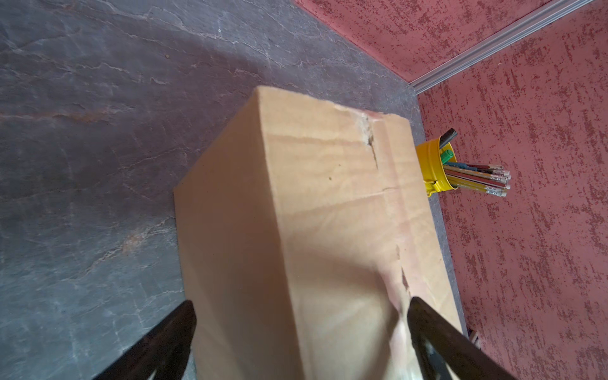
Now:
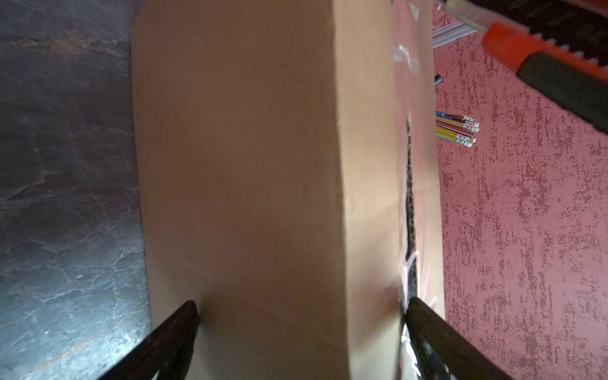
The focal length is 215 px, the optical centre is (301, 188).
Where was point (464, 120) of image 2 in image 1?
[490, 169]
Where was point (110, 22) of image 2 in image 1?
[159, 209]
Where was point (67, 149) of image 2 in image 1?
[136, 323]
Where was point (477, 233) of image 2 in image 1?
[544, 269]
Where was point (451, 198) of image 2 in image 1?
[502, 230]
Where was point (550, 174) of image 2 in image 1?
out of view
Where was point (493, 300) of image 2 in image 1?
[588, 354]
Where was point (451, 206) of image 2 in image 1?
[504, 239]
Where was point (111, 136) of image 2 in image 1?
[165, 298]
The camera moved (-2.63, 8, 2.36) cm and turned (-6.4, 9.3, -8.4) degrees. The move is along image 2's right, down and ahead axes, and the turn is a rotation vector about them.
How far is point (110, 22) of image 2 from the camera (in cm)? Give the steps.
Same point in image 1: (159, 209)
Lens distortion: small, but non-square pixels can throw off triangulation
Estimated depth ≈ 14.2 cm
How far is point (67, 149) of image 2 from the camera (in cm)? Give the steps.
Same point in image 1: (136, 323)
Lens distortion: small, but non-square pixels can throw off triangulation
Estimated depth ≈ 12.6 cm
